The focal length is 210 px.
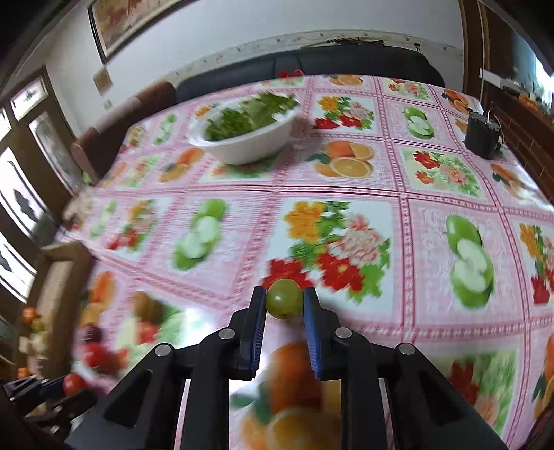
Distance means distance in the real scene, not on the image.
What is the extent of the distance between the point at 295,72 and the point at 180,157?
3.340 feet

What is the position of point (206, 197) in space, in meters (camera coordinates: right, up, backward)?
(-0.087, 0.047, -0.232)

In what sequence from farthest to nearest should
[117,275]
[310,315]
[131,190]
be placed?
1. [131,190]
2. [117,275]
3. [310,315]

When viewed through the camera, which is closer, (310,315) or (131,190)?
(310,315)

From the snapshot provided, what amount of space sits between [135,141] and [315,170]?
0.48 meters

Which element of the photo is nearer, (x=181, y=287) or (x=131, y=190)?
(x=181, y=287)

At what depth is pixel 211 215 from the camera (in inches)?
8.34

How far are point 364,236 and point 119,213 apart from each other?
34.6cm

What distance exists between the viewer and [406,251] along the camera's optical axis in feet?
0.47

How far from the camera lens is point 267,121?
22.8cm

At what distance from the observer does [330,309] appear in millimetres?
133

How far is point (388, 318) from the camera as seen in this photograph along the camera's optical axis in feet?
0.39

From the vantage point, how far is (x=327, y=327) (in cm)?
8.0

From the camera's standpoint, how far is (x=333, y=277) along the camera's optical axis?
0.483ft

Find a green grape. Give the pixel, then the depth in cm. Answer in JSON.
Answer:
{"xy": [284, 305], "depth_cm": 11.0}

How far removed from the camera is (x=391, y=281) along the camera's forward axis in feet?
0.44

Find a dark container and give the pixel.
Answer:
[481, 137]

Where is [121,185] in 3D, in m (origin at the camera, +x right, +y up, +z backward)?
(-0.319, 0.105, -0.326)

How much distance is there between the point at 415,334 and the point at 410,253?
0.06 metres
